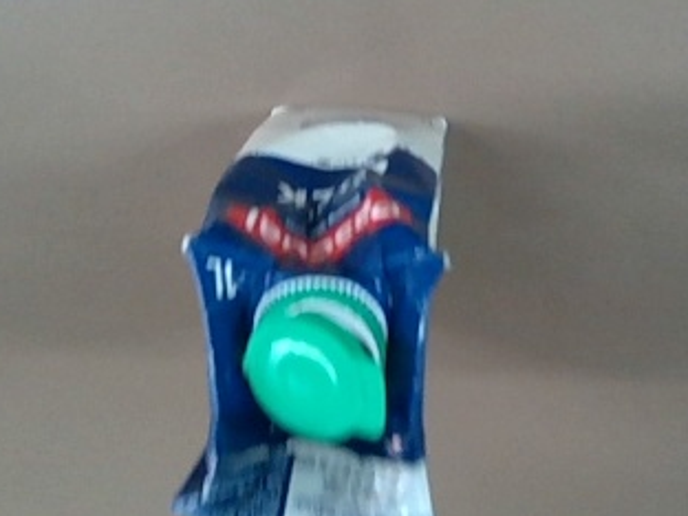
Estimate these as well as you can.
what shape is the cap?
the cap is round.
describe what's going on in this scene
a blue and white carton with a green screw cap is seen from its top end against a plain brownish background. there's a red band with white lettering on it, and the picture is a bit blurry. nothing else seems to be around it.
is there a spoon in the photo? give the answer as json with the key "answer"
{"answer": "no"}
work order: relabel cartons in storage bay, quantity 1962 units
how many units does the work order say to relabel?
the work order says 1962 units.
How far is the milk at (318, 356) from where the picture was taken in centimeters? Tell me briefly.
Depth: 18.0 centimeters.
